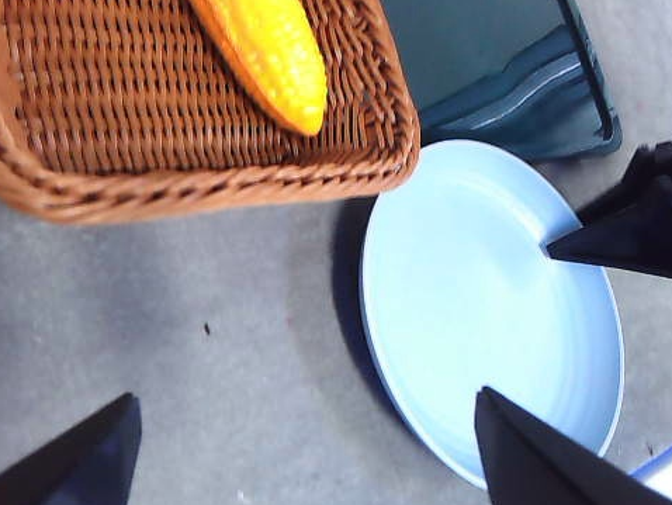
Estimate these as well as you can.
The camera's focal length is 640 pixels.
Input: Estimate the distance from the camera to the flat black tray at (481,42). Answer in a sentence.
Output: The depth is 46.9 centimetres.
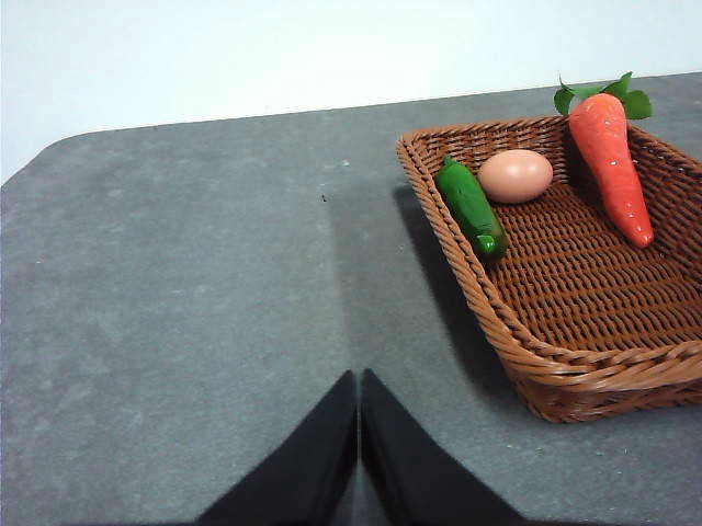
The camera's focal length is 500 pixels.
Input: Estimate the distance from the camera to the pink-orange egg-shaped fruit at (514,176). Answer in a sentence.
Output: The depth is 39.5 centimetres.
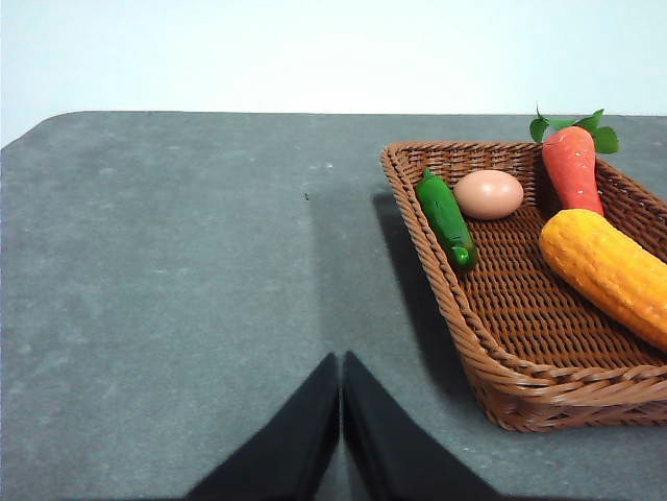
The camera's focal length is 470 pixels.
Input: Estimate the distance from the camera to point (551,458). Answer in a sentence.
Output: The depth is 23.9 centimetres.
